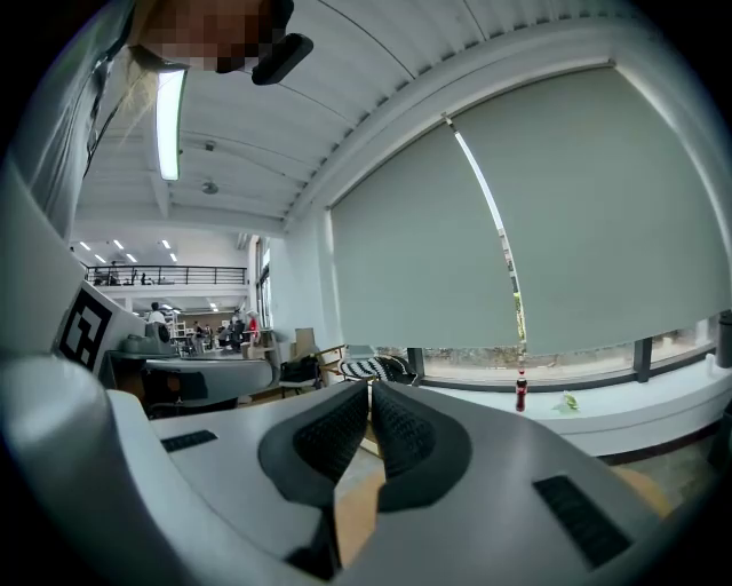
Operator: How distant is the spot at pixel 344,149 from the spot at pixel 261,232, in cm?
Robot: about 192.4 centimetres
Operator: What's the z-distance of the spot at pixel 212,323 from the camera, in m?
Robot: about 5.635 metres
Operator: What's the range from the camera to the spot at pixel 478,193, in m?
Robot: about 0.973 metres
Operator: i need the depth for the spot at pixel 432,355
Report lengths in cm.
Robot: about 143.5 centimetres
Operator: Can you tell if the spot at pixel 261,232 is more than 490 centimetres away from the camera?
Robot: no
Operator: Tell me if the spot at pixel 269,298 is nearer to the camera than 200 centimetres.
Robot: no
